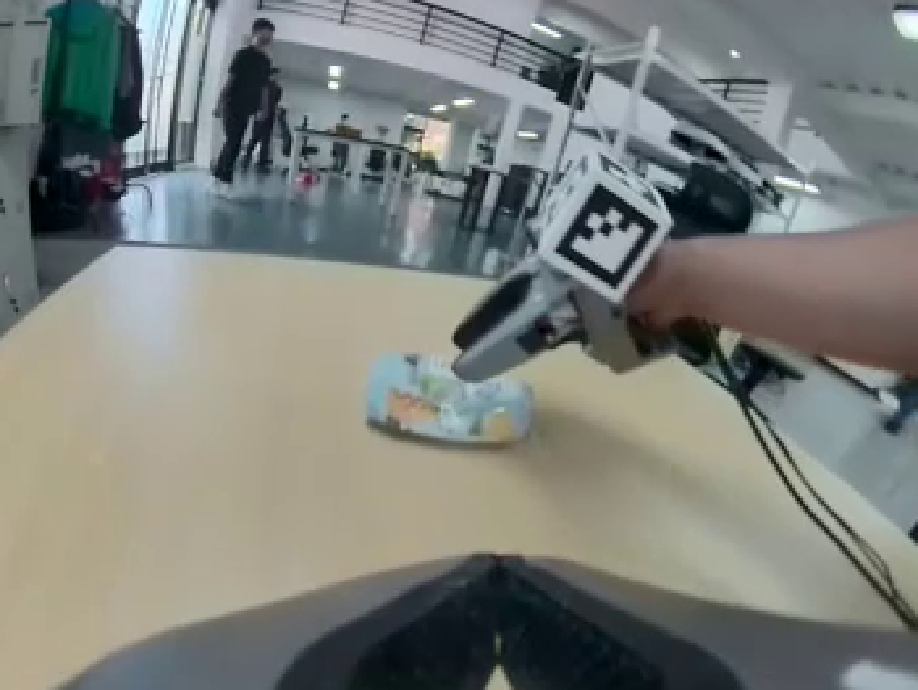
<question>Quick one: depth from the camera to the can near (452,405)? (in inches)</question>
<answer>~12.8 in.</answer>
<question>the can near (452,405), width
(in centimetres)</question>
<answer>~5.7 cm.</answer>
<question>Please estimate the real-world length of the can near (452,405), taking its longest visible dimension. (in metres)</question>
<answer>~0.142 m.</answer>
